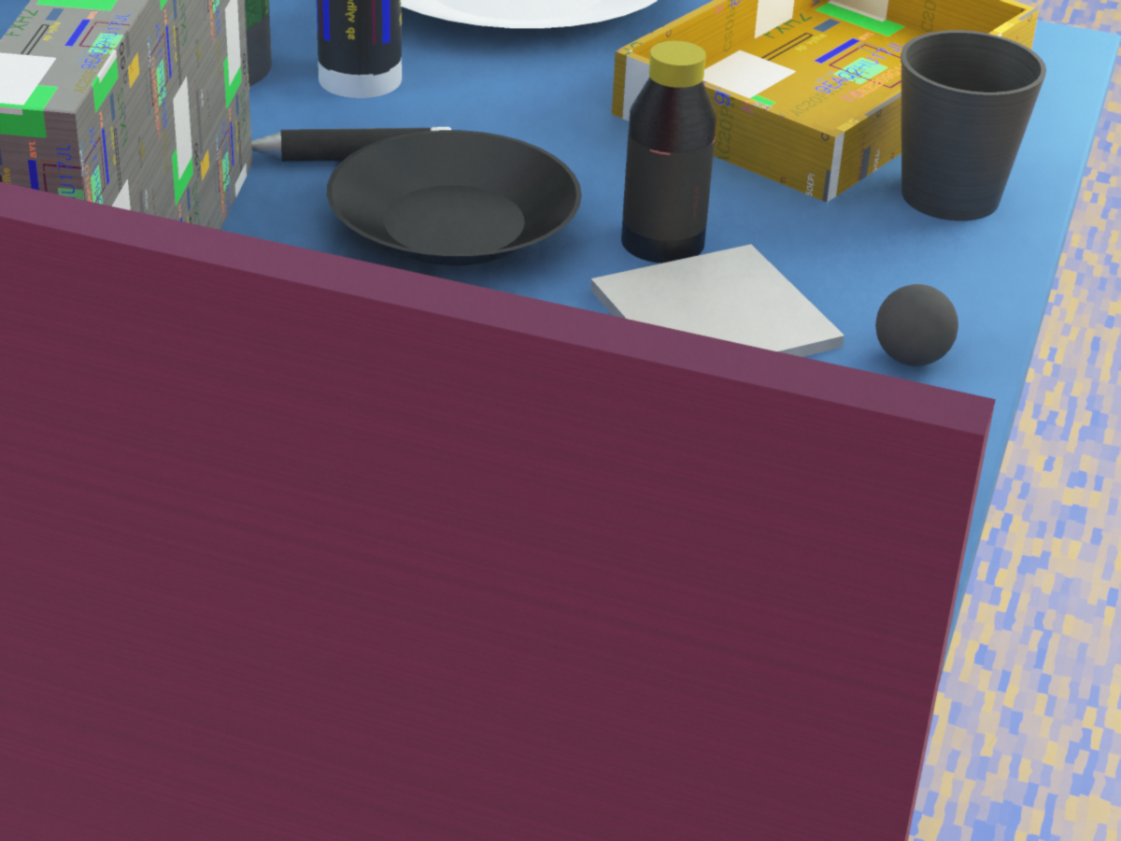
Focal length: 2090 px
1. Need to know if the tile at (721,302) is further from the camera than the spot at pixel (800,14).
No.
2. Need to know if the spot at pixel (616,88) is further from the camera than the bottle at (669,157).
Yes.
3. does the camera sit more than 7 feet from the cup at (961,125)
No.
